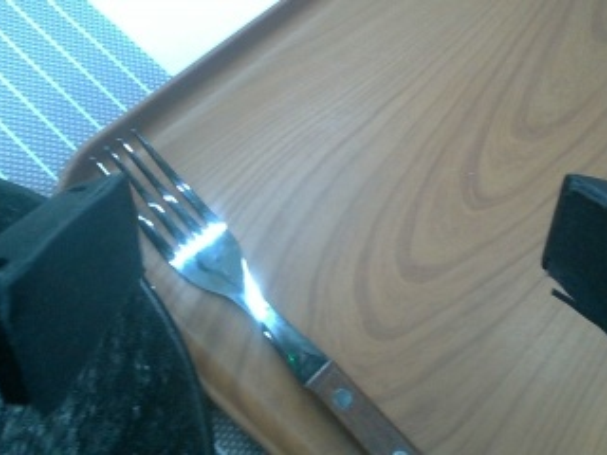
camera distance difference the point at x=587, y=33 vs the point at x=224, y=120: 48 mm
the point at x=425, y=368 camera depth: 151 mm
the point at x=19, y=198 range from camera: 133 mm
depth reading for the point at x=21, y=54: 176 mm
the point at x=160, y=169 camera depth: 162 mm
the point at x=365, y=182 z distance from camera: 172 mm
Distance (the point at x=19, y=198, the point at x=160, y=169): 47 mm
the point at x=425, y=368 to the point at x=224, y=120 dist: 127 mm
